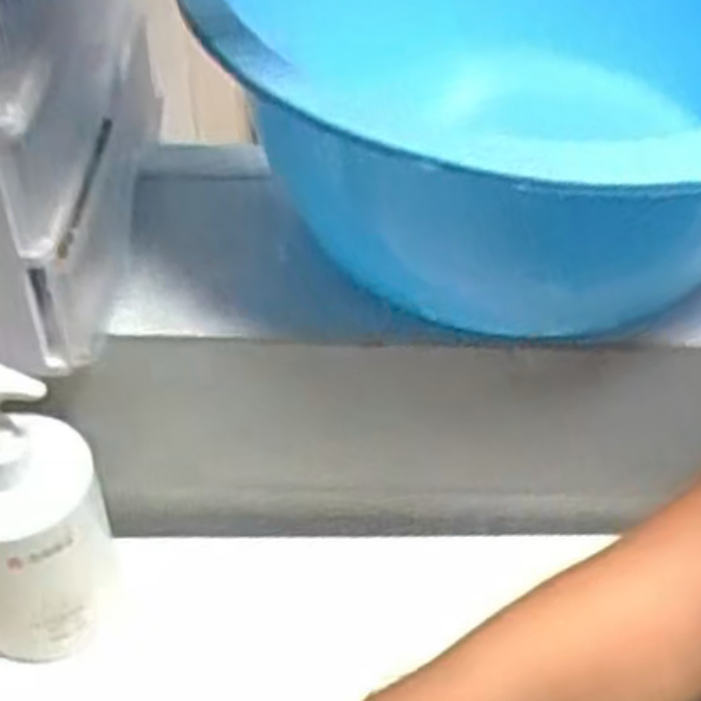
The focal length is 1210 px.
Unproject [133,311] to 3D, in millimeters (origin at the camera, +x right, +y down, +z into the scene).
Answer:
(-107, -19, 604)

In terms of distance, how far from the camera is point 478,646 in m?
0.40

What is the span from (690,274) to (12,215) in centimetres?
30.9

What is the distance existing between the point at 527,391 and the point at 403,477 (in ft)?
0.30

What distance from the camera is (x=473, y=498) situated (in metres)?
0.68

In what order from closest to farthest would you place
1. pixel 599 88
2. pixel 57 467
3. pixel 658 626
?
pixel 658 626 < pixel 57 467 < pixel 599 88

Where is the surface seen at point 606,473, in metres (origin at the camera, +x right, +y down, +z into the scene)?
(0.141, 0.068, 0.663)

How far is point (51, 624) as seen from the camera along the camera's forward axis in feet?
2.01

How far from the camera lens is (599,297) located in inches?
22.64

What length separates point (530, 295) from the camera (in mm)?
575

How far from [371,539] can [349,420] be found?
93 mm

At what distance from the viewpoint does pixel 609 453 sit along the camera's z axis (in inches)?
25.73

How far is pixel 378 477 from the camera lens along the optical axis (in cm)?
66.5

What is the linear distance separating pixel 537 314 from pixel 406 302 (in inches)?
2.55

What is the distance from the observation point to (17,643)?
0.62 m

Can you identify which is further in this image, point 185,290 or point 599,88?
point 599,88

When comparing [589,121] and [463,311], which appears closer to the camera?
[463,311]

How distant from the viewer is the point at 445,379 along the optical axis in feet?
2.02

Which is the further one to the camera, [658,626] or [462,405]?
[462,405]

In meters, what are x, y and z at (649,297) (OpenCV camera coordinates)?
(0.144, -0.025, 0.582)

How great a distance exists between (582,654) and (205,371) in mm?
277

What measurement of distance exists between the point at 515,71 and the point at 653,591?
1.433ft

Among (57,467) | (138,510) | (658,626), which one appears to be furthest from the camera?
(138,510)
